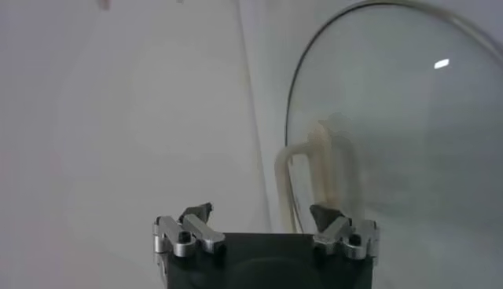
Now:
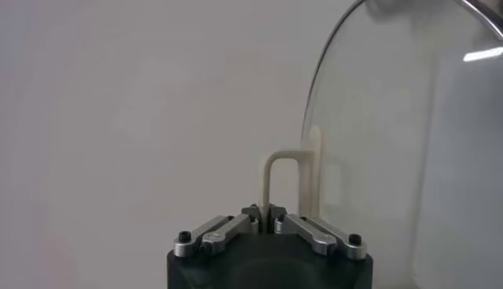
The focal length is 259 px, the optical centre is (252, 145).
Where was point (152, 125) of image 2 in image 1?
out of view
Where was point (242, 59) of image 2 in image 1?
[19, 66]
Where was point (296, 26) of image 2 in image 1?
[80, 21]
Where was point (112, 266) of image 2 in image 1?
out of view
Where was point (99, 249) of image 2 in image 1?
out of view
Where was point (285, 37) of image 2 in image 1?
[70, 35]
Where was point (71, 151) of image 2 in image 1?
out of view
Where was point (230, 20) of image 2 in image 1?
out of view
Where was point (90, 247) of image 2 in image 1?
out of view
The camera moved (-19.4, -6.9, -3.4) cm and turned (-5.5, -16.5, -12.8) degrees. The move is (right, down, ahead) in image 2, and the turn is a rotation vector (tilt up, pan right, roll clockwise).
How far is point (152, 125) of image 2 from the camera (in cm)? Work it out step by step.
Same point in image 1: out of view, so can't triangulate
Estimated depth ≈ 58.6 cm
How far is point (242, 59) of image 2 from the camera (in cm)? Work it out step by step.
Same point in image 1: (19, 66)
Lens distortion: small
Without the rotation = (19, 66) rotated by (5.5, 16.5, 12.8) degrees = (143, 18)
Shift in x = 143 − 242 = -99 px
Pixels from centre = 143 − 252 = -109 px
Depth = (focal length × move right − pixels from centre × move ahead) ÷ shift = (259 × (-19.4) − (-109) × (-3.4)) ÷ (-99) = (-5024.6 − 370.6) ÷ (-99) = -5395.2 ÷ (-99) = 54.5 cm
